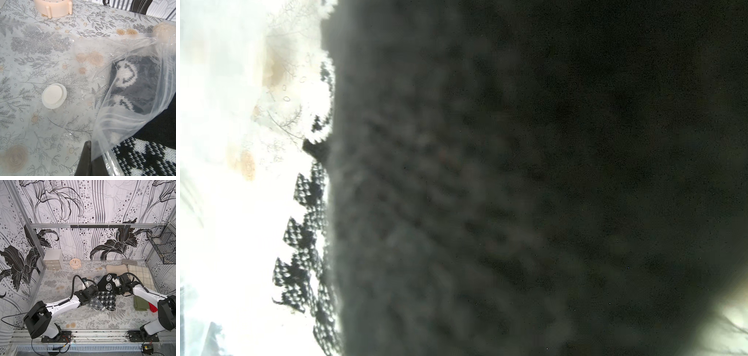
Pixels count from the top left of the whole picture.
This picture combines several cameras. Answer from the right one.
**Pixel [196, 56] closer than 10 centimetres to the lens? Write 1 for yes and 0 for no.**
0

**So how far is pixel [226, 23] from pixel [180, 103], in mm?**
around 189 millimetres

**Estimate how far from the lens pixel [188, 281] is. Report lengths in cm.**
around 37.9 centimetres

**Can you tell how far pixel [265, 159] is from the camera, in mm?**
around 254 millimetres

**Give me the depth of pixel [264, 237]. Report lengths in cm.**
around 27.0 centimetres

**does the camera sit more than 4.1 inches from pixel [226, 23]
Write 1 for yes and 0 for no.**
1

